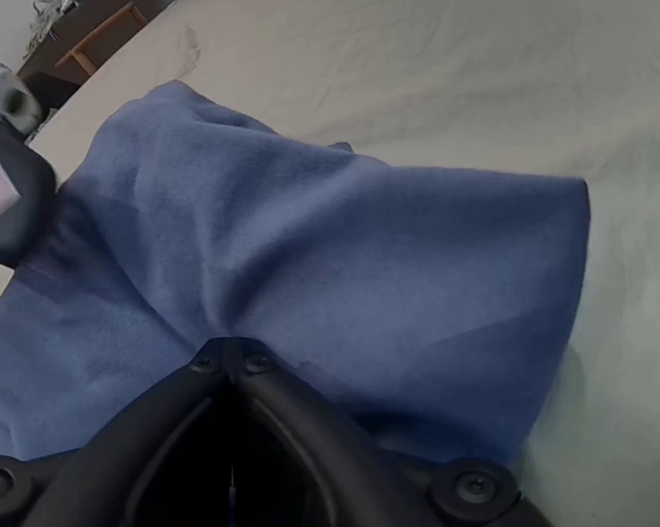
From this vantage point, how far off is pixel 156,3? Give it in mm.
About 1238 millimetres.
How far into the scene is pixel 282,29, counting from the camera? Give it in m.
It's 0.304 metres away.
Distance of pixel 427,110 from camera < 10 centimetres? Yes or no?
no
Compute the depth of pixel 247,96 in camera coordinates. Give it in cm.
It's roughly 24.8 centimetres from the lens.
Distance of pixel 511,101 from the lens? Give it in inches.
I'd estimate 5.8 inches.
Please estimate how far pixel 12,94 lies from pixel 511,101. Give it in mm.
I get 258 millimetres.
